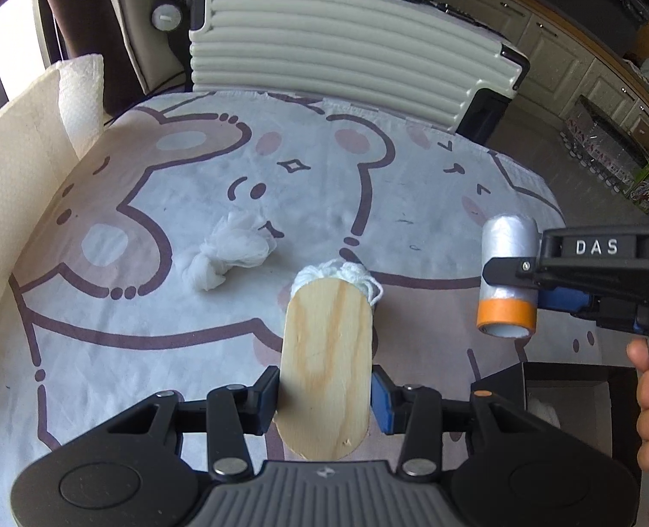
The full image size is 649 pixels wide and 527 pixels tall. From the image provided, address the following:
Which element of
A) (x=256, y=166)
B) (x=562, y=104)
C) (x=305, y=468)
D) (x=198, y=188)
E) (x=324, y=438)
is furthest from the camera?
(x=562, y=104)

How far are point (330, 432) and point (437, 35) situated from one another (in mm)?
454

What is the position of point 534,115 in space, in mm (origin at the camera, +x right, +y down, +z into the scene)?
(928, -694, 1093)

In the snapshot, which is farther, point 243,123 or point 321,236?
point 243,123

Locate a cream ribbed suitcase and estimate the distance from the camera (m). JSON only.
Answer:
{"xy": [347, 59], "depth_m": 0.377}

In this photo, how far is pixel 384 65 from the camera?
0.378 meters

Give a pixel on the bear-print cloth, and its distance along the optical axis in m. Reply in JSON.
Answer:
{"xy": [154, 329], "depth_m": 0.227}

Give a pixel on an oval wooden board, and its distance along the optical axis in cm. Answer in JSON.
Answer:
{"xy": [328, 363], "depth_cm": 13.8}

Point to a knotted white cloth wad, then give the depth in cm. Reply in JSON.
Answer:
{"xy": [229, 254], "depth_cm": 23.2}

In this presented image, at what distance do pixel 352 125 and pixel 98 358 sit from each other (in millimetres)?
397

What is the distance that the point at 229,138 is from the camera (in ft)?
1.194

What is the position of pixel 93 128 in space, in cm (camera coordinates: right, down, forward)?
(-33.6, -21.1, 34.8)

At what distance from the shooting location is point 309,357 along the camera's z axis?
139 mm

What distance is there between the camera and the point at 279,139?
0.372 m

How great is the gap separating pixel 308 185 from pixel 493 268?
0.213 meters

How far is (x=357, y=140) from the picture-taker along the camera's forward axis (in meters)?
0.391

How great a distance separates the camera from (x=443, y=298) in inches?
11.13

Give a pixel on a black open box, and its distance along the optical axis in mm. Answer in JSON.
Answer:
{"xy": [557, 393], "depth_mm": 240}

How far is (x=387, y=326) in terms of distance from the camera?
259mm

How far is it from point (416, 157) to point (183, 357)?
1.177ft

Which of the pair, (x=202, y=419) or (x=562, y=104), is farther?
(x=562, y=104)

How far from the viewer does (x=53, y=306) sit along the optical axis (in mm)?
222

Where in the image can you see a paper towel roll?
[77,97]
